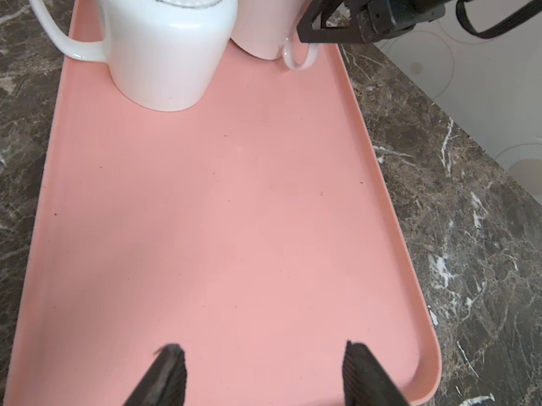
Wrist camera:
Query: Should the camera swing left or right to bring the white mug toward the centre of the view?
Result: left
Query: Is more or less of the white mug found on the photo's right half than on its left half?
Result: less
